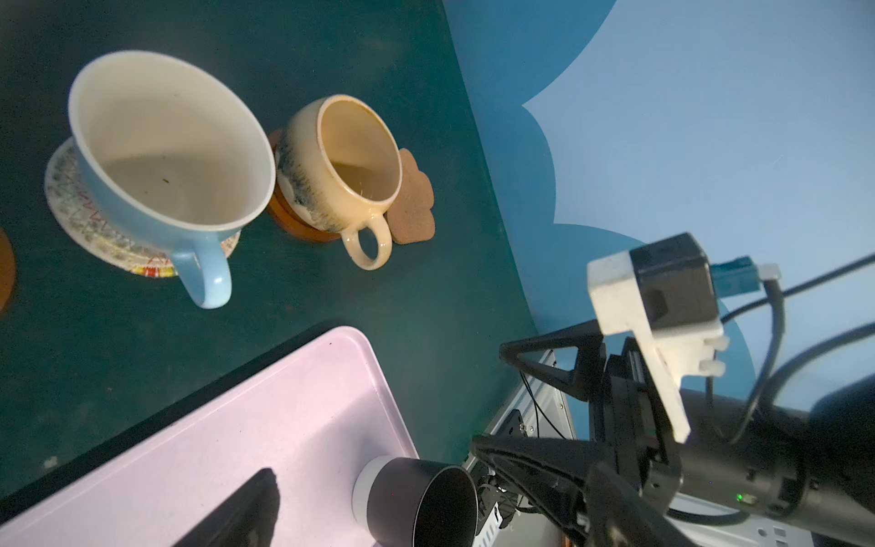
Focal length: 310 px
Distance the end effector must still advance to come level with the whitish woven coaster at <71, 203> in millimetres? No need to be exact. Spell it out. One hundred forty millimetres.
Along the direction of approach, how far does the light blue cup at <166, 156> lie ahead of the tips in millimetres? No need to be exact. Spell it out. One hundred seventy-five millimetres.
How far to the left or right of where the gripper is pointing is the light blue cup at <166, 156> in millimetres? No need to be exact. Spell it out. Left one hundred eighty-three millimetres.
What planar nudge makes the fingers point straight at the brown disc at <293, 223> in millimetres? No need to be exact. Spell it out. Left one hundred twenty-eight millimetres / up nineteen millimetres.
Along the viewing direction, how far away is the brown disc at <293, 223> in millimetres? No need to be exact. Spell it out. Two hundred ninety-two millimetres.
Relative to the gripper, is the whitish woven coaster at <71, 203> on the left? Yes.
